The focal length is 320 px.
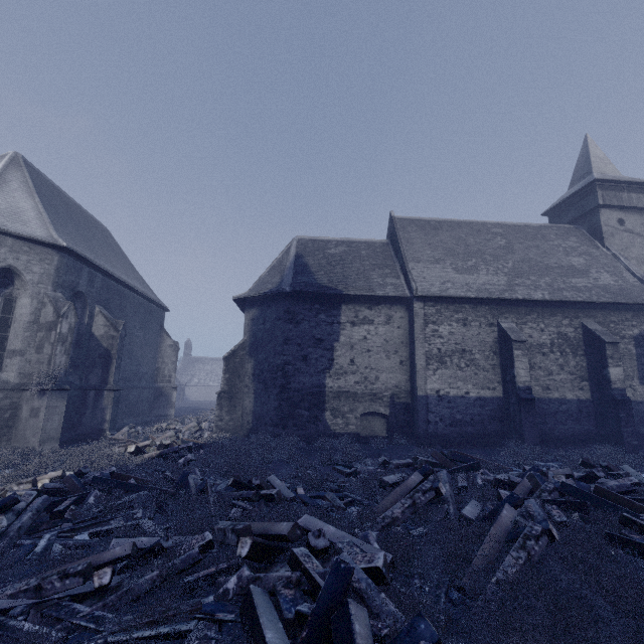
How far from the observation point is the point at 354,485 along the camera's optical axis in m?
7.56

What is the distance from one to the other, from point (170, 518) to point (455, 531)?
15.5 feet

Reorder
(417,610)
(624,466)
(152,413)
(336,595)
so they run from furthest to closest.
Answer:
(152,413)
(624,466)
(417,610)
(336,595)

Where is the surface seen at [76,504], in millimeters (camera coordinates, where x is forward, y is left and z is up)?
(6125, 4661, -3474)

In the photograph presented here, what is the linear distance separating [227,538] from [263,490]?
7.34 ft

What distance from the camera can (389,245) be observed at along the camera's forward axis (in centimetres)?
2006

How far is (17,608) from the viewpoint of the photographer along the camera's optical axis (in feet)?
10.9

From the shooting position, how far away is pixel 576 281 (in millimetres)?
17172

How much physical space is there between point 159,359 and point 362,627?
21.7m

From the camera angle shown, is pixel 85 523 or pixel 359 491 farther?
pixel 359 491

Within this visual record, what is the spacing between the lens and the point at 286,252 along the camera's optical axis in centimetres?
1916

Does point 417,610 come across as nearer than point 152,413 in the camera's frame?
Yes

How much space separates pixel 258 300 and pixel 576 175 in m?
23.7

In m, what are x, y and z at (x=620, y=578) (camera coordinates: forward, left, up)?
(3.59, -3.32, -2.85)

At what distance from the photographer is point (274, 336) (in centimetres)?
1598

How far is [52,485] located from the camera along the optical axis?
6.60m

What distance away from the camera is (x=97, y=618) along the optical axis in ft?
10.6

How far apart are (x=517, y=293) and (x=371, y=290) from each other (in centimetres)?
715

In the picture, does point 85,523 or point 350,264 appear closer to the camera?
point 85,523

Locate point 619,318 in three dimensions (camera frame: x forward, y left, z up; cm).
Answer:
(1608, -1485, 18)

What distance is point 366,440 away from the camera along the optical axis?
49.9 feet

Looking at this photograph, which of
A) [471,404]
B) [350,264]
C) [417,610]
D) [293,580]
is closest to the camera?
[417,610]

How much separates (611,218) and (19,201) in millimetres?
30651
